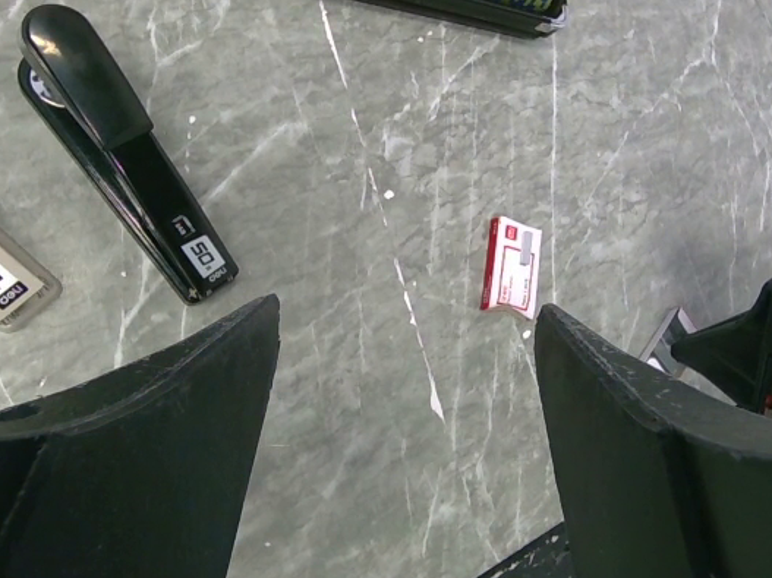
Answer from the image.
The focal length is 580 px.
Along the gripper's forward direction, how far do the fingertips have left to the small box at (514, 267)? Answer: About 0.165 m
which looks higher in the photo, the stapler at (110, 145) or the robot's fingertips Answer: The stapler at (110, 145)
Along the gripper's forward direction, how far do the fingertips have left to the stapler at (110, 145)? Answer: About 0.109 m
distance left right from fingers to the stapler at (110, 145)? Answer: 0.136 m left
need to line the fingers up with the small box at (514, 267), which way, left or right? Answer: Right
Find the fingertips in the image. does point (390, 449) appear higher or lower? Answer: Lower
